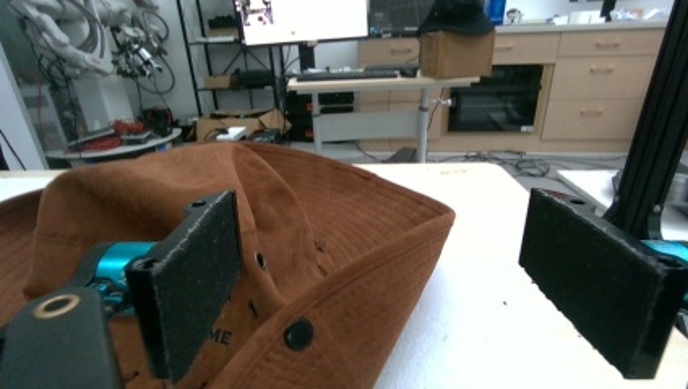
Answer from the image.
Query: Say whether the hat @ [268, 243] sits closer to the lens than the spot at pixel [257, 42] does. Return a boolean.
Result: True
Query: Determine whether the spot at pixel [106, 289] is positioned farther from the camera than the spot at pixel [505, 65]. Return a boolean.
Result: False
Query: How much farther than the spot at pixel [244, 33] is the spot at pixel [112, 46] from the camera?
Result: Around 3.4 ft
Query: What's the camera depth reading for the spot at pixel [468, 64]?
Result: Around 4.8 ft
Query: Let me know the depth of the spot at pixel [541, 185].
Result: Around 7.0 ft
